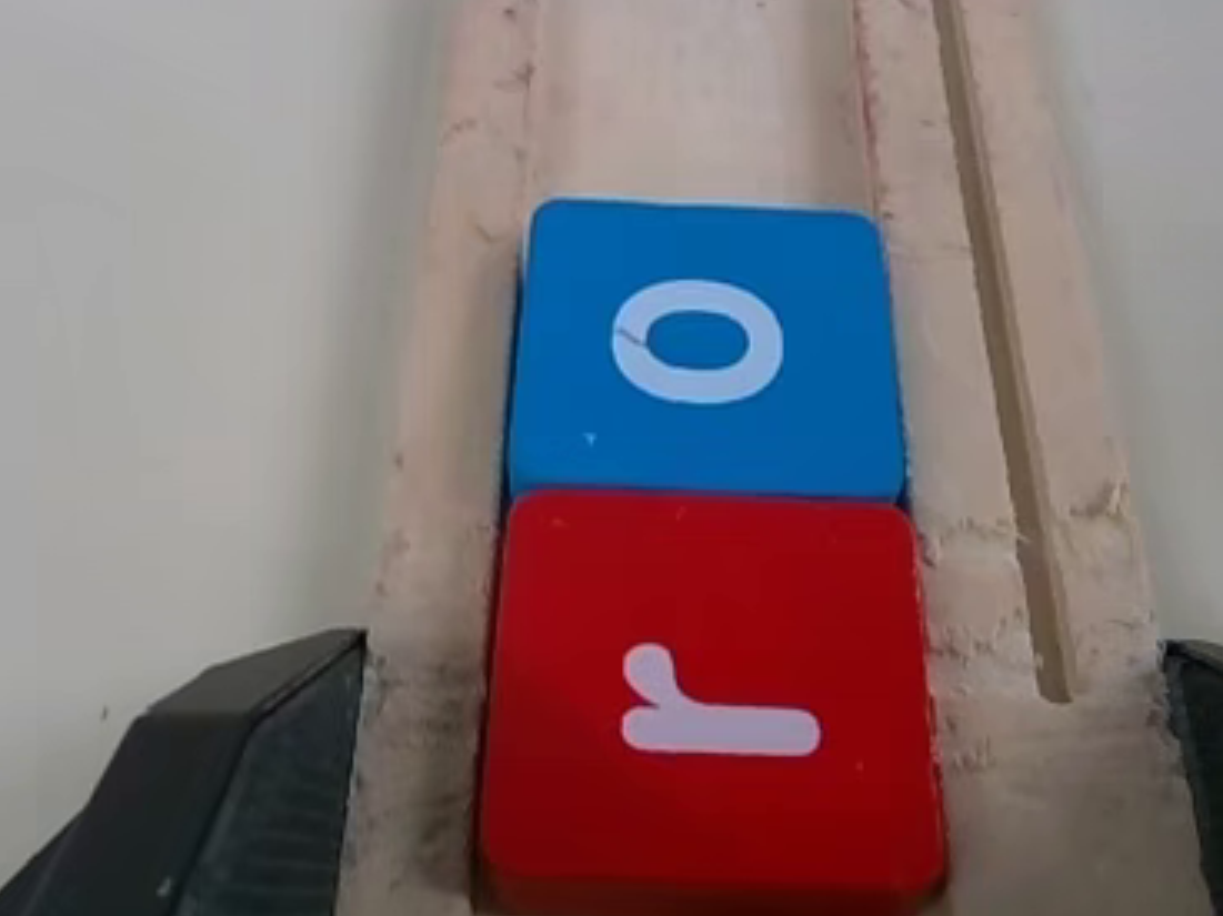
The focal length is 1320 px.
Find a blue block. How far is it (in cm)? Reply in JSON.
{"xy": [701, 348], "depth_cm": 10.5}
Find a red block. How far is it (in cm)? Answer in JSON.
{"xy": [711, 747], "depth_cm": 8.9}
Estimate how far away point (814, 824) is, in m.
0.087
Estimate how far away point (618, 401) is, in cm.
10.2
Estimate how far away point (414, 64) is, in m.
0.143
